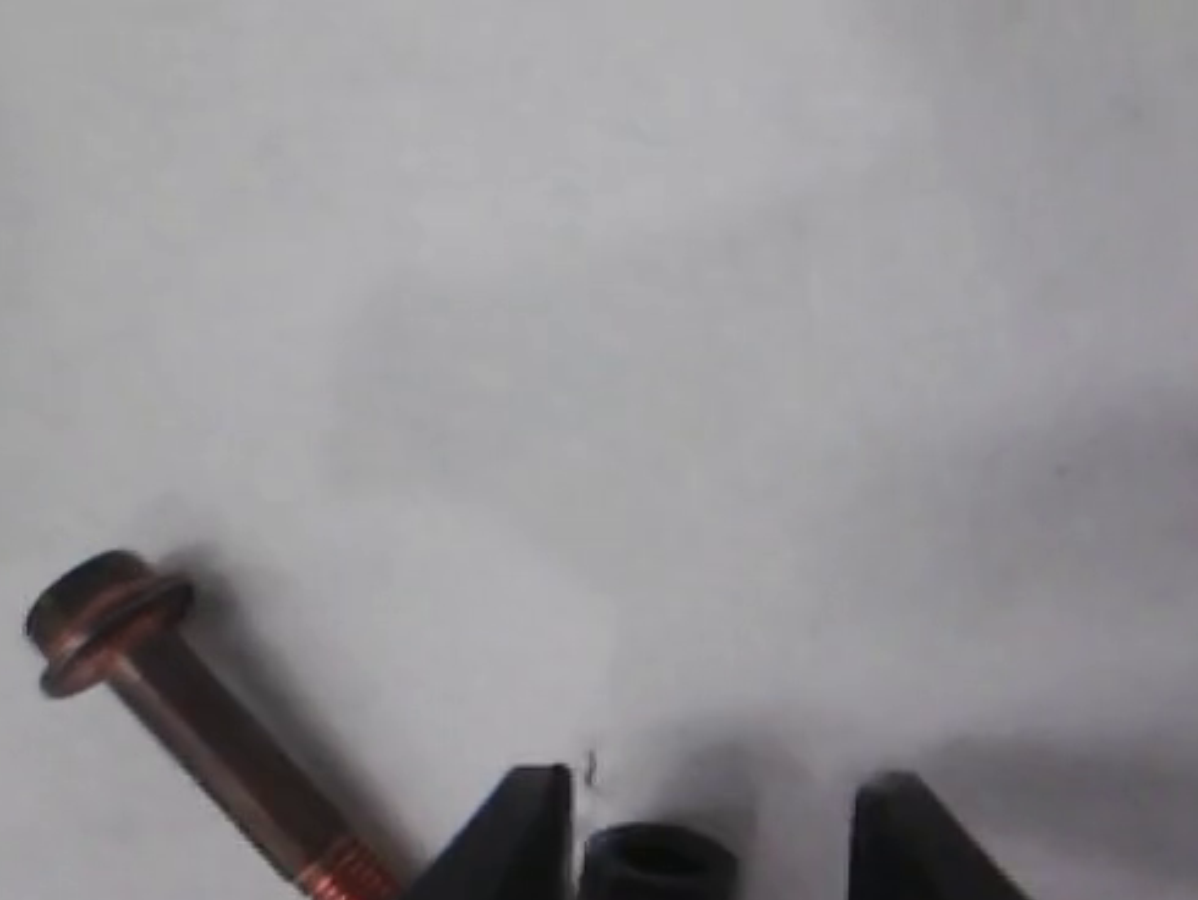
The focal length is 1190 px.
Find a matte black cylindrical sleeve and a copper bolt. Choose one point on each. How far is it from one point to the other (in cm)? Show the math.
Matte black cylindrical sleeve: pixel (658, 881), depth: about 13.1 cm
Copper bolt: pixel (103, 624), depth: about 13.8 cm
Difference in the image plane: about 6.9 cm
Depth difference = 13.8 - 13.1 = 0.7 cm
Distance = sqrt(difference in the image plane^2 + depth difference^2) = sqrt(6.9^2 + 0.7^2) = 6.9 cm
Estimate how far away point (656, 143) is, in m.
0.139
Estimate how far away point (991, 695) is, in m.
0.136
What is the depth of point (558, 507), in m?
0.144
